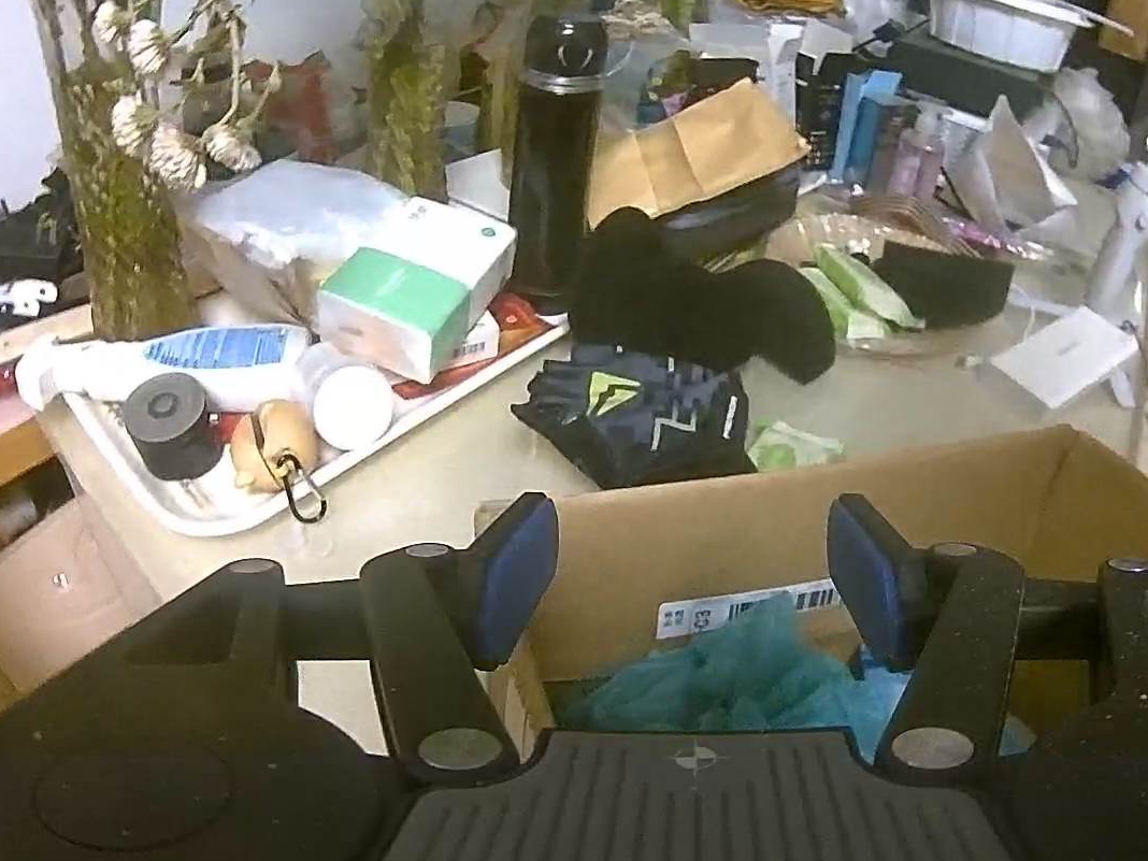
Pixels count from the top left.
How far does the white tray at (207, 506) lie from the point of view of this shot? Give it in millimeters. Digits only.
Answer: 407
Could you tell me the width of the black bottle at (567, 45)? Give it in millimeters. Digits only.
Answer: 60
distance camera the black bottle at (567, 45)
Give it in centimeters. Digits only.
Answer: 55
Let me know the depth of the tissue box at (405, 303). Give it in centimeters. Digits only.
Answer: 49
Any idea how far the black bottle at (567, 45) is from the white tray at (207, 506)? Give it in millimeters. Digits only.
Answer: 396
